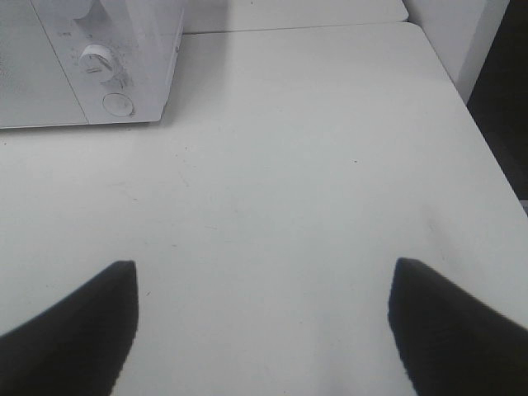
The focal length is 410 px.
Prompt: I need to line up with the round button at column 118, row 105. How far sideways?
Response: Maybe 17 cm left.

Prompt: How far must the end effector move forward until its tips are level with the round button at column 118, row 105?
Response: About 41 cm along the axis.

